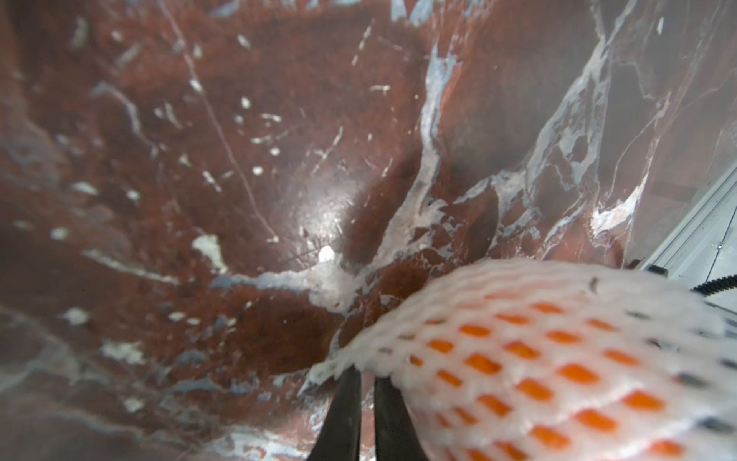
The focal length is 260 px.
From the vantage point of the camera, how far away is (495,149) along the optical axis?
9.6 centimetres

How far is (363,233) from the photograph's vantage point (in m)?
0.080

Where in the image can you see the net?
(518, 319)

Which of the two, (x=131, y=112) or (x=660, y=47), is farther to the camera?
(x=660, y=47)

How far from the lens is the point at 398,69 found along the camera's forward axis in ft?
0.228

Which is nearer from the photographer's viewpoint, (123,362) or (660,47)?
(123,362)

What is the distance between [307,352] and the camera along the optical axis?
3.33 inches

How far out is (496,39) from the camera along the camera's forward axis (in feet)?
0.266

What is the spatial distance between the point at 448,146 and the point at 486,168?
22mm

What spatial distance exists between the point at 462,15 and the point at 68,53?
88mm

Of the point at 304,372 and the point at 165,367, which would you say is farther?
the point at 304,372

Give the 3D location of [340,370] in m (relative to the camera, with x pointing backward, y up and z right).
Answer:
(-0.094, -0.048, -0.009)

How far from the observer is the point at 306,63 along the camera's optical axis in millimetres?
59

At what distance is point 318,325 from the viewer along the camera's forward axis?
8.3cm

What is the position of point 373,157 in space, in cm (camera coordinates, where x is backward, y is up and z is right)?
(-7.4, 1.9, 0.2)

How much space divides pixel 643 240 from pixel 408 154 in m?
0.248

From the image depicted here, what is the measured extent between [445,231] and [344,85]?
0.059 metres

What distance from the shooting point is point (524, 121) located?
0.099 metres
